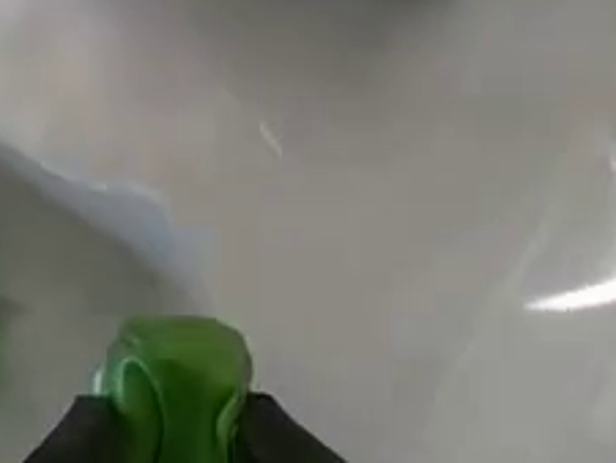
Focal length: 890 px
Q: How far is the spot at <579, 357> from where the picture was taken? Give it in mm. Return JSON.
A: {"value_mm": 253}
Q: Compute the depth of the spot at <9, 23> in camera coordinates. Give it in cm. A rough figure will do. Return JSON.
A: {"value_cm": 29}
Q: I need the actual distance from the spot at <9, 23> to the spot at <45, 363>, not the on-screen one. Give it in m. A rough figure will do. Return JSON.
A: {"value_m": 0.12}
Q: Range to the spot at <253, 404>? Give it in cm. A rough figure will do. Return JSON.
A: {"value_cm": 10}
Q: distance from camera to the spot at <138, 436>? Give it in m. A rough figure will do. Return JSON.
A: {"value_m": 0.10}
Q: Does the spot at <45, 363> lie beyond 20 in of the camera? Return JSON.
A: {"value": false}
